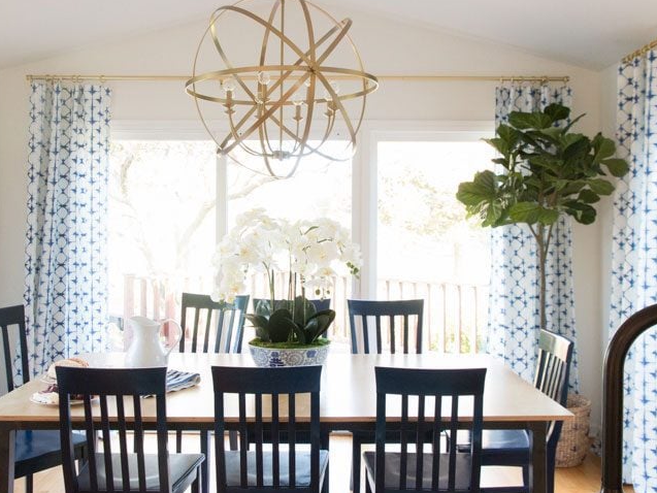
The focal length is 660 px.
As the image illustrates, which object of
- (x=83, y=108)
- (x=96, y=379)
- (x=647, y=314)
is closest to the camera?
(x=647, y=314)

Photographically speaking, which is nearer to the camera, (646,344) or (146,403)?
(146,403)

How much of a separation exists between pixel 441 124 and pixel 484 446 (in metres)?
2.33

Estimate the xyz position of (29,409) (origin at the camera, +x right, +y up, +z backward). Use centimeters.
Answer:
(-106, -58, -229)

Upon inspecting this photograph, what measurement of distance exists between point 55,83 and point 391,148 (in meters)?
2.31

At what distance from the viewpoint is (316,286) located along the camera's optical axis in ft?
8.33

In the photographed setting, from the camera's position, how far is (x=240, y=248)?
253 cm

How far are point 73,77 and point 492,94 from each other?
280 cm

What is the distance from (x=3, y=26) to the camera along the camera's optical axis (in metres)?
3.68

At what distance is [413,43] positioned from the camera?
14.5 feet

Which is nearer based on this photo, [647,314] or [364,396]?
[647,314]

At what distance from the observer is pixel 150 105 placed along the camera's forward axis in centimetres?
438

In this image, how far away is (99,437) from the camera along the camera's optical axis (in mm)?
4304

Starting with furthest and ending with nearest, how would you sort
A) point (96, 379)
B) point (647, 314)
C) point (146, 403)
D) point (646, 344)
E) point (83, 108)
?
point (83, 108) → point (646, 344) → point (146, 403) → point (96, 379) → point (647, 314)

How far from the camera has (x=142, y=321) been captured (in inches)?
100

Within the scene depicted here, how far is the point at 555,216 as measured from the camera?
3.73 m

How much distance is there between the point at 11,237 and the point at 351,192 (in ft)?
7.65

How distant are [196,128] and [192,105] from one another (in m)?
0.15

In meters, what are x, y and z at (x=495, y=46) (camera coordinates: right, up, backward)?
(1.12, 1.33, -4.41)

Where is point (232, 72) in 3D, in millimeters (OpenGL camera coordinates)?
(-303, 549, -2054)

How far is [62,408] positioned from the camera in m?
2.09

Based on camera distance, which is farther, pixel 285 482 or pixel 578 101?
pixel 578 101

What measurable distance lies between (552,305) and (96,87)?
3.30m
